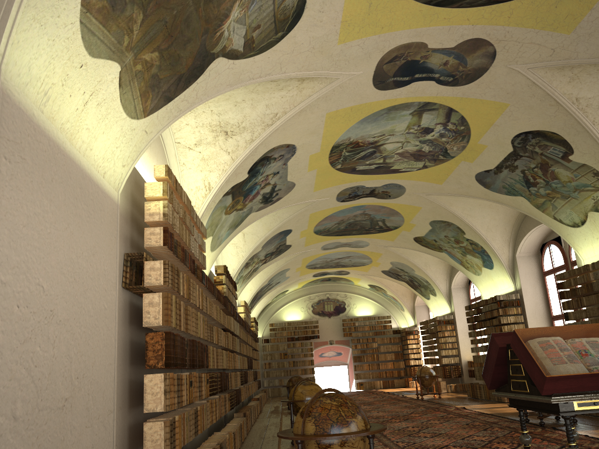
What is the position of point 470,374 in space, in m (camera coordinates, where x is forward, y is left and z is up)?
(25.92, -8.55, -6.98)

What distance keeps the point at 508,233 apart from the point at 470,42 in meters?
11.2

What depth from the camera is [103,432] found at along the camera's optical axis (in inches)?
235

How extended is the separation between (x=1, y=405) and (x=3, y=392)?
9 centimetres

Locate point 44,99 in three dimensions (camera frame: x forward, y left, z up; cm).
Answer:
(485, 239, 127)

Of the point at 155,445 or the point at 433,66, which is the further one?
the point at 433,66

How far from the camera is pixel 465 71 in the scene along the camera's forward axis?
10849 millimetres

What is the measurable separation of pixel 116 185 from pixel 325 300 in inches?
1209

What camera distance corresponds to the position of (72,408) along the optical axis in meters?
5.16

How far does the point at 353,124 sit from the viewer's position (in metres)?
12.7

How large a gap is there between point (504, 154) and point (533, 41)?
4.70 m

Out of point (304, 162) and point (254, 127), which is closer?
point (254, 127)

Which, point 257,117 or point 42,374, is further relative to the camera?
point 257,117

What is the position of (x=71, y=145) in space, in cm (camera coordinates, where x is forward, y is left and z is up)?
(554, 243, 95)

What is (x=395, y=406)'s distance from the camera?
66.2 feet

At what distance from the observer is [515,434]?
431 inches

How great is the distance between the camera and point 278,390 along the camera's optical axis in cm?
3403

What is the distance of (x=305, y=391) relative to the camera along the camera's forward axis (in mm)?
12212

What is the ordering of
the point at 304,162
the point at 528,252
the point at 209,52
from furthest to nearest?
the point at 528,252 → the point at 304,162 → the point at 209,52

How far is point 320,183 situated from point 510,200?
5.93 meters

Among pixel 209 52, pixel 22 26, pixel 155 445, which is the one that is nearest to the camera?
pixel 22 26

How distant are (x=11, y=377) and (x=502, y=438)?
966cm

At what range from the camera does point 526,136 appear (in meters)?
12.9
